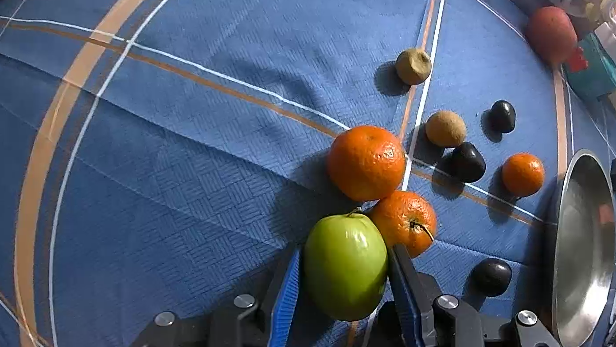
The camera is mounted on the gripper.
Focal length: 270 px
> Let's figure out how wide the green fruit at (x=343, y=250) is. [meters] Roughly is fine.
About 0.04 m across.
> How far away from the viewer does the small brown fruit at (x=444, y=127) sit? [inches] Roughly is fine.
The small brown fruit at (x=444, y=127) sits about 6 in away.
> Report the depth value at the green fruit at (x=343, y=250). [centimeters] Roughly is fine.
Around 11 cm.
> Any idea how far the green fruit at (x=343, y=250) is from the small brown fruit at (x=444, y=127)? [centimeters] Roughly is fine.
Roughly 10 cm.
